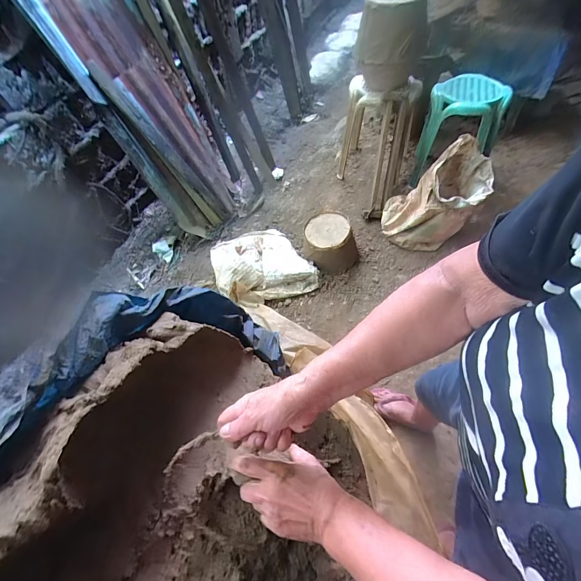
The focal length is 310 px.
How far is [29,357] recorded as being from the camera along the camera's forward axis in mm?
1664

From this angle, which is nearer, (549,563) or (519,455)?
(549,563)

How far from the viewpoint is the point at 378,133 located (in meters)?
1.889

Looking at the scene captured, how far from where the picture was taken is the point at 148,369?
47.7 cm

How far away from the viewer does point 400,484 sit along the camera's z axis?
0.419 metres

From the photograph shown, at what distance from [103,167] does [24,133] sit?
40.7 centimetres

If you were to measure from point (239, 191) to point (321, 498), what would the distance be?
6.643 ft

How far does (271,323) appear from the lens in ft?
3.734

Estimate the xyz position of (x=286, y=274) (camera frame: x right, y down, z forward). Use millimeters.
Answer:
(-18, -65, 1297)

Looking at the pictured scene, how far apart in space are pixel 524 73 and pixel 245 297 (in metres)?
1.667

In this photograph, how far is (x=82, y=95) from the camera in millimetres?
1508

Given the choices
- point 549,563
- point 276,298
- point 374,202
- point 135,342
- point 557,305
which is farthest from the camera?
point 374,202

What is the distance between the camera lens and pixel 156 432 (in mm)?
479

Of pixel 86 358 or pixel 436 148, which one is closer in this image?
pixel 86 358

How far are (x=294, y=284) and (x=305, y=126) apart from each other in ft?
5.169

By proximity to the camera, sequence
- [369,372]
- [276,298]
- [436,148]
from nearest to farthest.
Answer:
1. [369,372]
2. [276,298]
3. [436,148]

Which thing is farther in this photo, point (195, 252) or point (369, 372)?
point (195, 252)

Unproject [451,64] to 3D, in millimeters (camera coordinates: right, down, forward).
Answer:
(789, -1109, 1535)

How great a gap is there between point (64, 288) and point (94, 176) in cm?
64.5

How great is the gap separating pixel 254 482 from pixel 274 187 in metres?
1.750

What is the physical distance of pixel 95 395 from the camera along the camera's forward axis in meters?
0.376

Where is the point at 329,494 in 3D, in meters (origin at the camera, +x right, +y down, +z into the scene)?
(0.042, 0.222, 0.341)

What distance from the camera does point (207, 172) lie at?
1816 millimetres
